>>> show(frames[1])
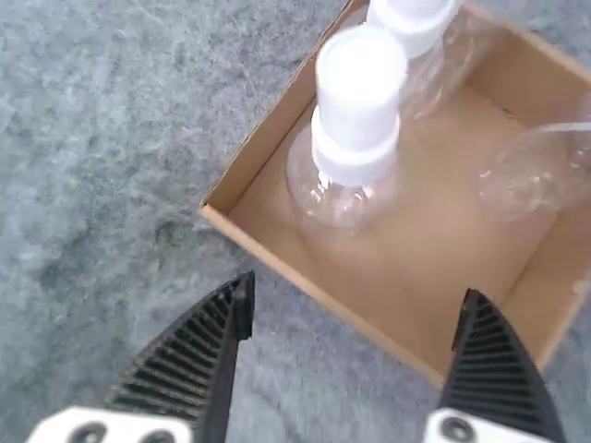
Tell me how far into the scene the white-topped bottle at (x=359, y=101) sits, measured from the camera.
The depth is 81mm.

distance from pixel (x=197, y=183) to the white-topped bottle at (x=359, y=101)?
It comes to 165mm.

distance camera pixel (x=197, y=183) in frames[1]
Looks like 231mm.

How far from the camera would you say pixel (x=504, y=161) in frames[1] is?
Pixel (x=504, y=161) in frames[1] sits about 225mm away.

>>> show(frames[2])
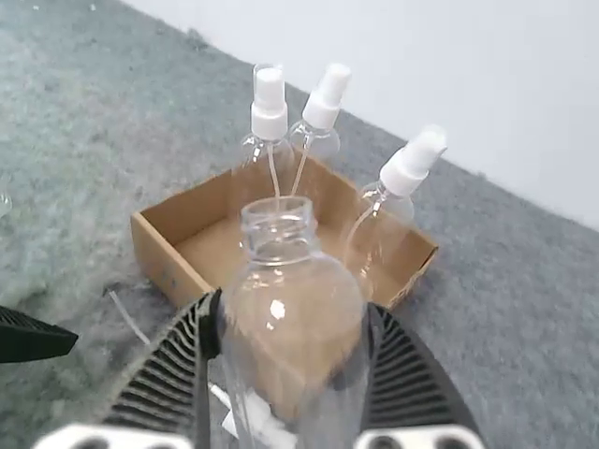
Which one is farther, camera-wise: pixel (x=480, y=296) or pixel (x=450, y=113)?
I think pixel (x=450, y=113).

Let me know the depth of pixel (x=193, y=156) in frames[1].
I'd estimate 233mm.

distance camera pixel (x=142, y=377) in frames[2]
90mm.

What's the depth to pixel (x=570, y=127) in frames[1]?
I'd estimate 163mm.

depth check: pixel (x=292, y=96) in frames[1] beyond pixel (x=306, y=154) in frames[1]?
Yes

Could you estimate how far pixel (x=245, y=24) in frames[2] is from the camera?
It's 535mm away.

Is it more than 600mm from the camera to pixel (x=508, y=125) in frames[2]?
No

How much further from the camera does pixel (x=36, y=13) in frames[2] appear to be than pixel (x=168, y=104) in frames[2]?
Looks like 82mm.

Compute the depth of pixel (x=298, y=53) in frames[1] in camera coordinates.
Roughly 247mm from the viewpoint.

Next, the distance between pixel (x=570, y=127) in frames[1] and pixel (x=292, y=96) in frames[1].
The distance is about 119mm.

